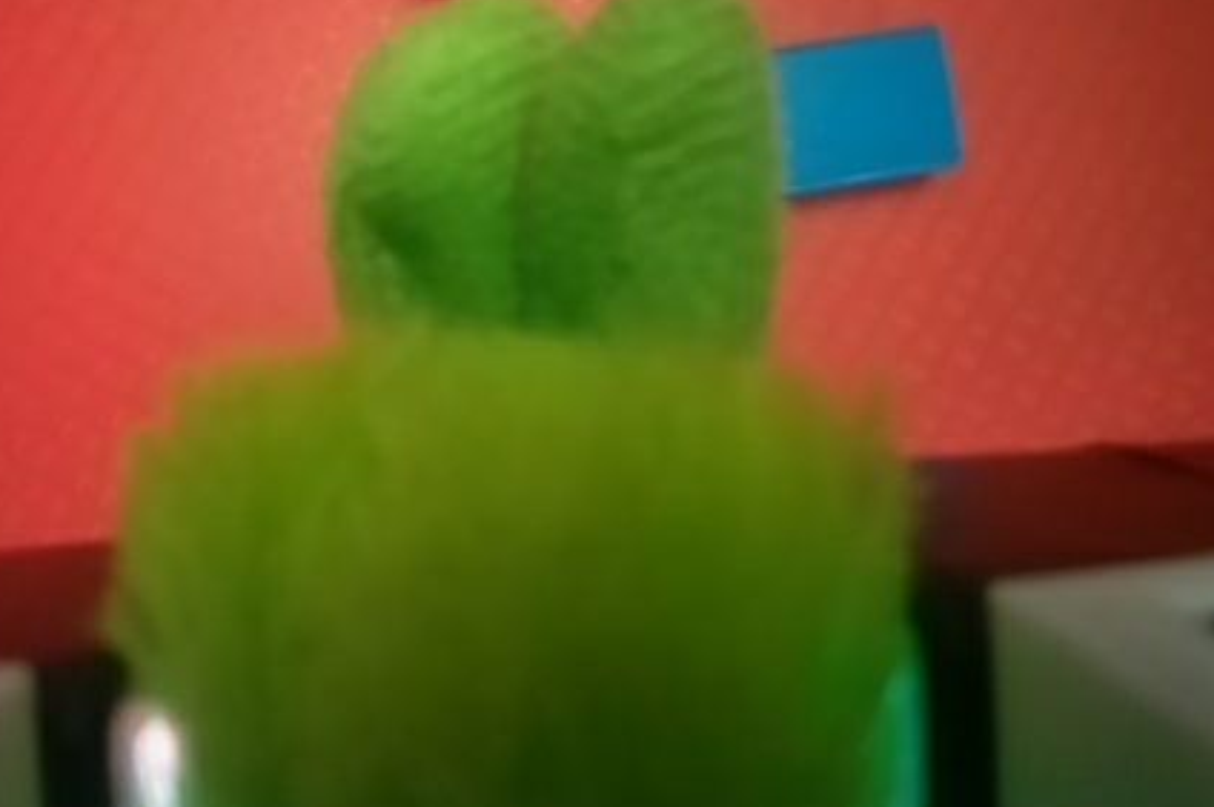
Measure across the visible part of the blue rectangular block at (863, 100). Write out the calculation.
True span ≈ 2.9 cm
Edges: (853, 39), (877, 180)
Span in pixels = √((877 - 853)² + (180 - 39)²) = 143 px
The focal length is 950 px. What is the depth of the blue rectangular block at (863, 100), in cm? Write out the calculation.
Distance from the camera = focal length · true span / span in pixels = 950 · 2.9 / 143 = 19.3 cm
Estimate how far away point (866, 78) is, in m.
0.190
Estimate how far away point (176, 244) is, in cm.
20.6
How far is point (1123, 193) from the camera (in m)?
0.204
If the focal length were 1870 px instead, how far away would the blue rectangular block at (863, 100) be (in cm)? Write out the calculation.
Distance from the camera = focal length · true span / span in pixels = 1870 · 2.9 / 143 = 37.9 cm
